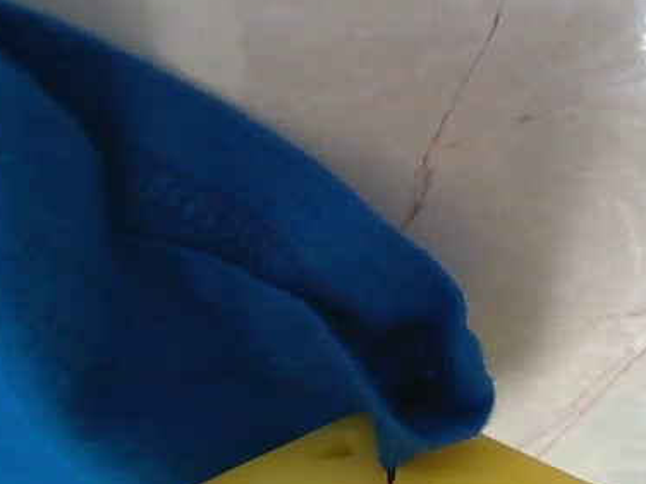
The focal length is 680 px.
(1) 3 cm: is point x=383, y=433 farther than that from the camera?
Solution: yes
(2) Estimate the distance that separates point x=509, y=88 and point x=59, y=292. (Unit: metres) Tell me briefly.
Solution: The estimated distance from point x=59, y=292 to point x=509, y=88 is 0.059 m.
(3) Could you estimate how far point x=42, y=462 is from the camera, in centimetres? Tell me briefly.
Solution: The camera is separated from point x=42, y=462 by 10.7 cm.
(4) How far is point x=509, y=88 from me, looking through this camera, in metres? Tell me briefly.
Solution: The depth of point x=509, y=88 is 0.072 m.
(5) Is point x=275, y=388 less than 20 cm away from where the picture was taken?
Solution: yes
